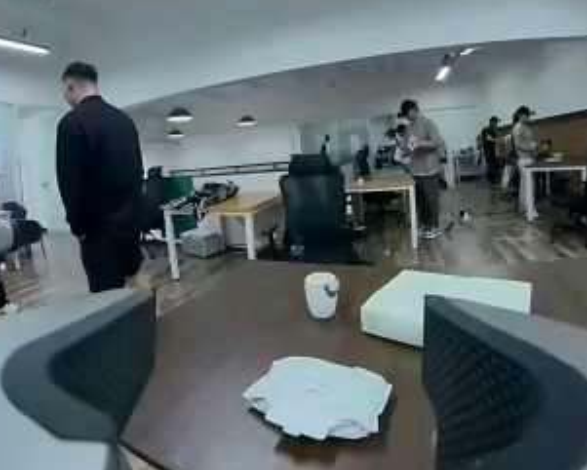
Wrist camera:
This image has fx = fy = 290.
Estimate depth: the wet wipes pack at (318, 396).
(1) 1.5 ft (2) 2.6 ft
(1)
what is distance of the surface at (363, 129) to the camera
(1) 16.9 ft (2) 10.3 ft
(1)
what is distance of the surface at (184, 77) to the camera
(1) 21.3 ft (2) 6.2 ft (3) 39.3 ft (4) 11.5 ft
(4)
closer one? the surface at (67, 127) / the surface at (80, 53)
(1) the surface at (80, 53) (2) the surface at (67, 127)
(2)
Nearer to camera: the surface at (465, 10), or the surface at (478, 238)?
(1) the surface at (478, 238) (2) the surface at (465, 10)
(2)
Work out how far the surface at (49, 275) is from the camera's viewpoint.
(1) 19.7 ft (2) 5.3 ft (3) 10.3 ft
(3)
